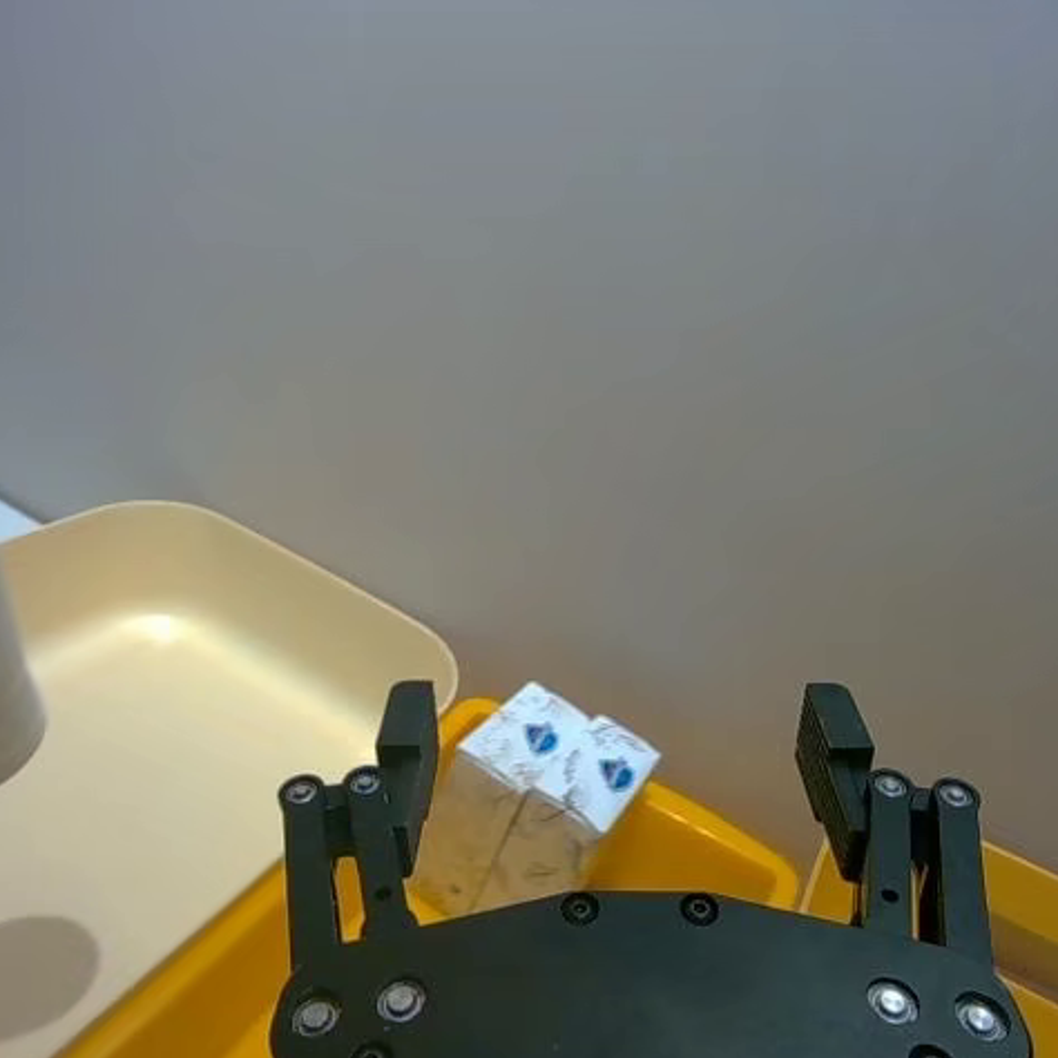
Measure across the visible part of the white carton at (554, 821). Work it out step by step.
Actual size: about 3.4 cm
Endpoints: (525, 803), (597, 847)
Size in pixels = sqrt((597 - 525)^2 + (847 - 803)^2) = 84 px
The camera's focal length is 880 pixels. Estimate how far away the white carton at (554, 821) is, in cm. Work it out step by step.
Distance = focal length * actual size / size in pixels = 880 * 3.4 / 84 = 35.6 cm
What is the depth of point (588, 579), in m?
0.421
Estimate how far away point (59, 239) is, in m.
0.507
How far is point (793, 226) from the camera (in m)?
0.324
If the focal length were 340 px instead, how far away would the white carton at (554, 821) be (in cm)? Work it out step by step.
Distance = focal length * actual size / size in pixels = 340 * 3.4 / 84 = 13.8 cm
